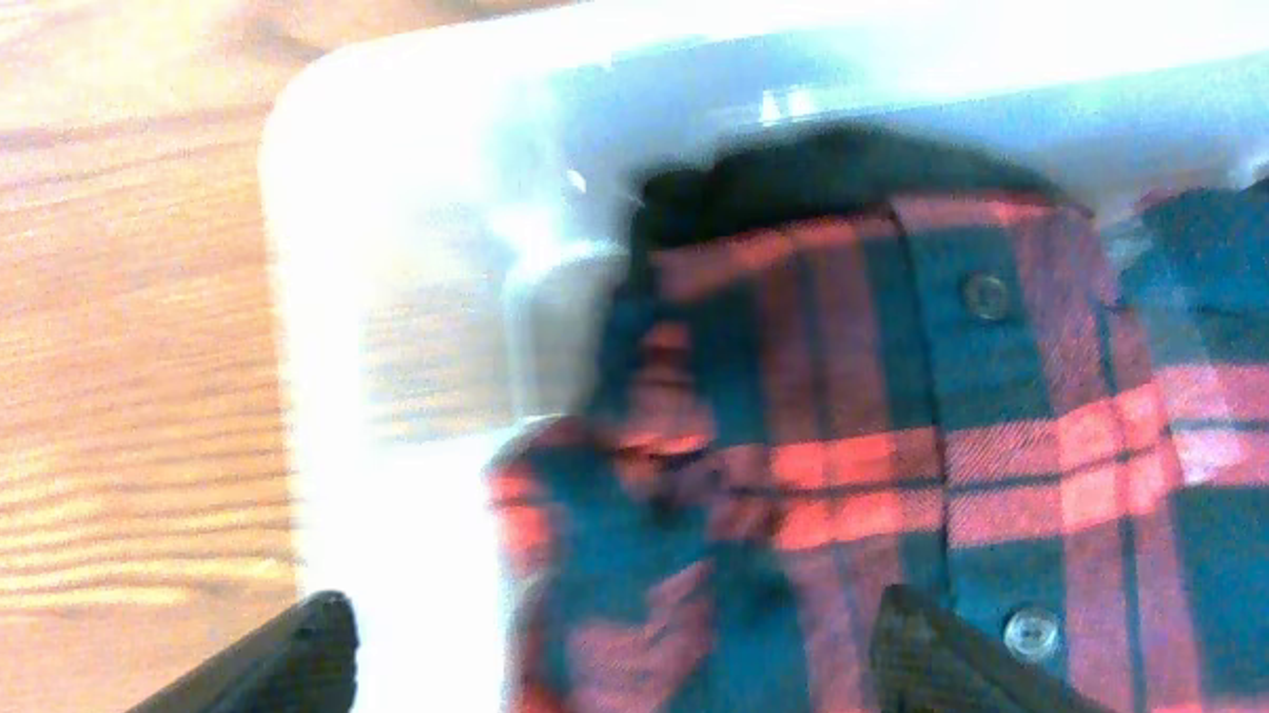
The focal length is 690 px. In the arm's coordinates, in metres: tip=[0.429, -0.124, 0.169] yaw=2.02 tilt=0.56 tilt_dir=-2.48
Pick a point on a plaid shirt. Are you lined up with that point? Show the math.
Plaid shirt: at (850, 435)
Going straight down, the gripper lands at: (634, 544)
Gap right in the picture ≈ 0.051 m
Gap up in the picture ≈ 0.027 m
Picture right, in the arm's axes = (cos(yaw), sin(yaw)) = (cos(2.02), sin(2.02)) = (-0.434, 0.901)
Picture up, in the arm's axes = (-sin(yaw), cos(yaw)) = (-0.901, -0.434)
Move = gap right × picture right + gap up × picture up = 0.051 × (-0.434, 0.901) + 0.027 × (-0.901, -0.434) = (-0.046, 0.034) m
Goal = tip + move = (0.429, -0.124) + (-0.046, 0.034) = (0.383, -0.090) m
Length of the move = √((-0.046)² + 0.034²) = 0.057 m
Lined up (within 0.02 m)? 0.057 ≥ 0.02, so no
